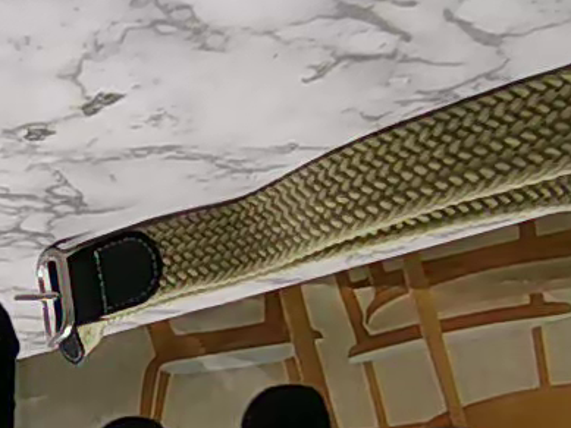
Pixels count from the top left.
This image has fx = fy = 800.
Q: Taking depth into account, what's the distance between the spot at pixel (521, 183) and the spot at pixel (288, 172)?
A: 8.1 cm
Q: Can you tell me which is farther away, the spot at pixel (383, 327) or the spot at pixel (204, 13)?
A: the spot at pixel (383, 327)
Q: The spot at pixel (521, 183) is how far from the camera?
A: 28.4 cm
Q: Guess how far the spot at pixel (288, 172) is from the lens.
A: 32.2 cm
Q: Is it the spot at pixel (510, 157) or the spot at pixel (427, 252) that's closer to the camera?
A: the spot at pixel (510, 157)
